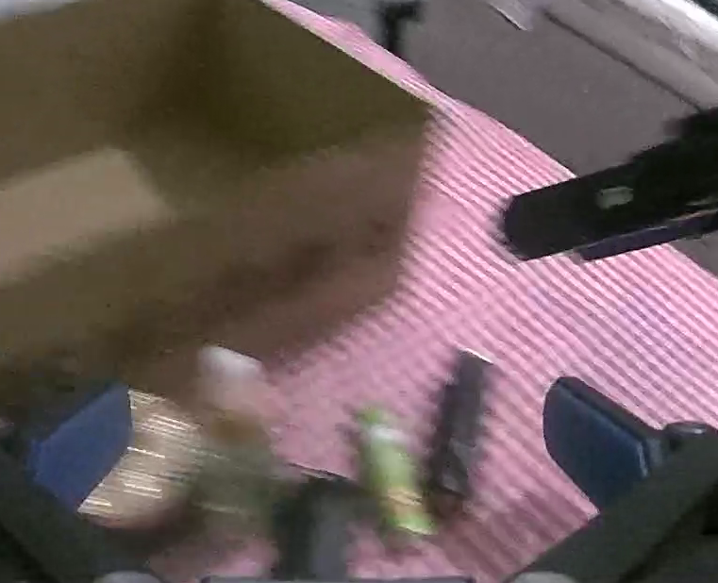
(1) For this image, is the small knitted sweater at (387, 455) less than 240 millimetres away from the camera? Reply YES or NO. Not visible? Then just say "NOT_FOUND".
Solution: NOT_FOUND
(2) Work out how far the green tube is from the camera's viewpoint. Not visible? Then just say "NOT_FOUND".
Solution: The depth is 286 millimetres.
